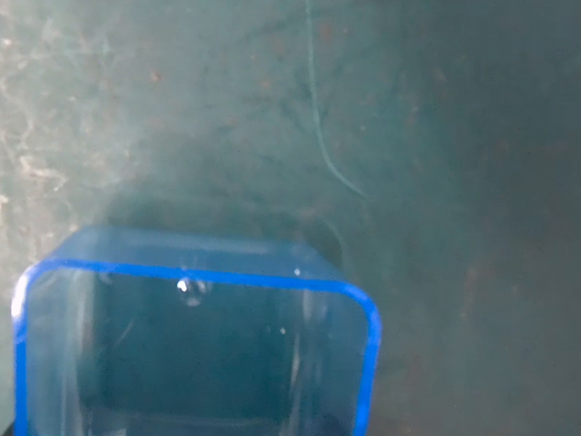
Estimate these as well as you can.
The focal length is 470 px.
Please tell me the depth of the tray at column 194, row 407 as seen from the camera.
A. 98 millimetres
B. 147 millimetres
A.
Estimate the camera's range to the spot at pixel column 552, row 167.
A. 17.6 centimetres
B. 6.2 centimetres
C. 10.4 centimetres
C.
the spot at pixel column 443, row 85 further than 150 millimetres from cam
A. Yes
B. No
B.
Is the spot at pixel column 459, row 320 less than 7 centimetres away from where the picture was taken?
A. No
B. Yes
A.
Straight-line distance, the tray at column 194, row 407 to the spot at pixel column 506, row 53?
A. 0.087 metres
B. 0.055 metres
A.
